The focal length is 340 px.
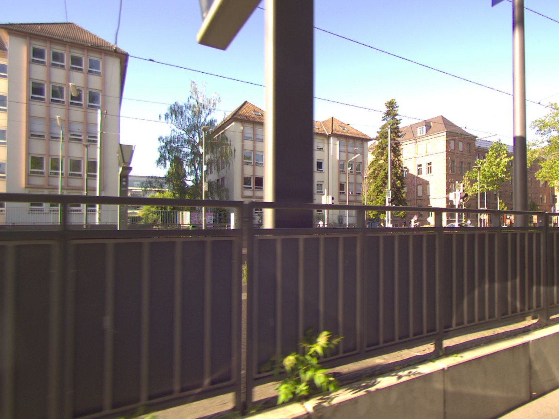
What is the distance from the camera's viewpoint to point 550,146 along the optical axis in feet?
170

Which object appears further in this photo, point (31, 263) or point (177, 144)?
point (177, 144)

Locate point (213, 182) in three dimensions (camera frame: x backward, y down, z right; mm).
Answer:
(-44689, -3291, -8300)

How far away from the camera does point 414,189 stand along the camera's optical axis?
63.8 metres

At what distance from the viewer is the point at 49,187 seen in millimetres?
33178

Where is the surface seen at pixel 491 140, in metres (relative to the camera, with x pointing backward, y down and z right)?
(-27.84, -5.59, 17.85)

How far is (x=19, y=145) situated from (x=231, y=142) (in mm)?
22032

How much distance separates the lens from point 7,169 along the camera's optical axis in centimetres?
3181

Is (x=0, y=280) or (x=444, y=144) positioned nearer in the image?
(x=0, y=280)

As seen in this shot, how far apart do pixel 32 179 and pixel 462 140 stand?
62704mm

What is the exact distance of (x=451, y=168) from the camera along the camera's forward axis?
59.3 m

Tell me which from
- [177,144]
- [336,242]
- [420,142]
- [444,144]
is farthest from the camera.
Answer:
[420,142]

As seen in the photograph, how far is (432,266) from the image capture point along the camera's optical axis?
87.9 inches

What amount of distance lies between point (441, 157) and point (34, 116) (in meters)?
56.6

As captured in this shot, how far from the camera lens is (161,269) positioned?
912 centimetres

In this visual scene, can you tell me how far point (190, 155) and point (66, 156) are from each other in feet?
39.5

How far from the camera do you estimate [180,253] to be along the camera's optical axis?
1053cm

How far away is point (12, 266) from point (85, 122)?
30062 millimetres

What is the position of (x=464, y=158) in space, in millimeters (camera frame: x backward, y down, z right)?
(-60551, -8987, 33807)

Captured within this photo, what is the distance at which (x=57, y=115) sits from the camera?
33.5 metres

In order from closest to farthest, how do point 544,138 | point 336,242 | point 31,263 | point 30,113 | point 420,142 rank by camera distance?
point 336,242 → point 31,263 → point 30,113 → point 544,138 → point 420,142

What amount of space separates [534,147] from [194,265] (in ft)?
200

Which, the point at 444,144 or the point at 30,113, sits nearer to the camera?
the point at 30,113
